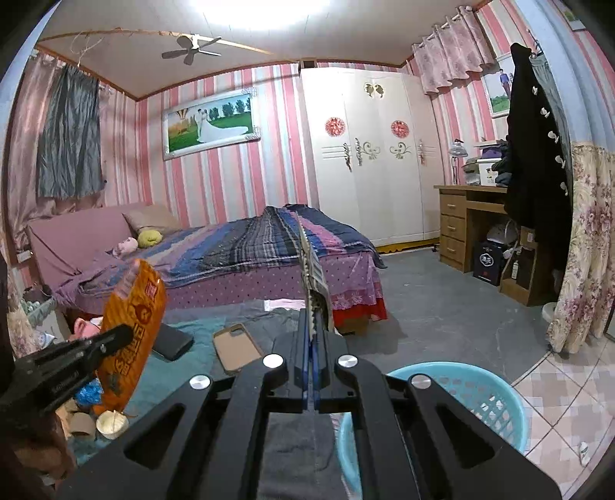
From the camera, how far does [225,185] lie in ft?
9.04

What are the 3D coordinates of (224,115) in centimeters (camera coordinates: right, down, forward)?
(-106.0, -173.9, 251.0)

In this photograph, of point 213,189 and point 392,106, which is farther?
point 213,189

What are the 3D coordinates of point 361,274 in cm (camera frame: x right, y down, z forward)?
(23.3, 9.5, 103.1)

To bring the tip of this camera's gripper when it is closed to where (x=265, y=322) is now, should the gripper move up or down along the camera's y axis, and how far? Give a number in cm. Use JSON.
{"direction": "down", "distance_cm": 11.2}

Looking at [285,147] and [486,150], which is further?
[285,147]

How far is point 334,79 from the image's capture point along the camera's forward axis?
2045 millimetres

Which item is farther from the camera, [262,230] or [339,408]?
[262,230]

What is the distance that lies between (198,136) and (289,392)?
10.565 feet

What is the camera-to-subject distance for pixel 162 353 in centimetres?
39.0

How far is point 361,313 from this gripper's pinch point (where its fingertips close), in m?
1.03

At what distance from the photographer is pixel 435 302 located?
1362mm

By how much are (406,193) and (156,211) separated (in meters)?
2.99

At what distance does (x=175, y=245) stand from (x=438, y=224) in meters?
2.72

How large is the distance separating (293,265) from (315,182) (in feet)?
5.32

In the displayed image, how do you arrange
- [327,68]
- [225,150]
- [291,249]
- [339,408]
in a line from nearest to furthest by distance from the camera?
[339,408], [291,249], [327,68], [225,150]

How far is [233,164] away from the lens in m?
2.70

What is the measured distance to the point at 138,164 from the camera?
248.1 centimetres

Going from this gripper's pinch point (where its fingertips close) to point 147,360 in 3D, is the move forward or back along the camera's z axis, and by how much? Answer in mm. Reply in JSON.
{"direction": "forward", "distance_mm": 247}

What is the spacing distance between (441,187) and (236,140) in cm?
237.1

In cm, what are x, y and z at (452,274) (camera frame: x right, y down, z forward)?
(119.9, 18.2, 170.7)

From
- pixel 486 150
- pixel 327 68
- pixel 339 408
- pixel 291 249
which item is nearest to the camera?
pixel 339 408

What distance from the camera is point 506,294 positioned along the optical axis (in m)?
1.21

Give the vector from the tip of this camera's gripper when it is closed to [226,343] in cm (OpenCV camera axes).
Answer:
(-16.5, 14.4, 30.1)

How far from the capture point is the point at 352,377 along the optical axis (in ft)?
0.23

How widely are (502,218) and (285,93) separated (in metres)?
2.79

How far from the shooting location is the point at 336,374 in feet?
0.25
